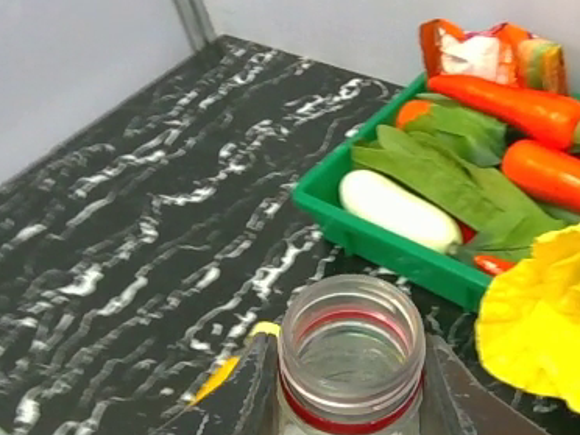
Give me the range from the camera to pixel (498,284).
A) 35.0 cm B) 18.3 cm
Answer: A) 35.0 cm
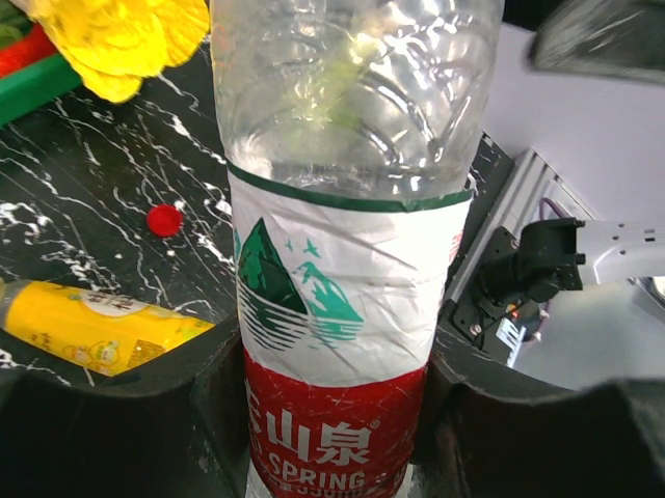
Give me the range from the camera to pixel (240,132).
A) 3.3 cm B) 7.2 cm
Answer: B) 7.2 cm
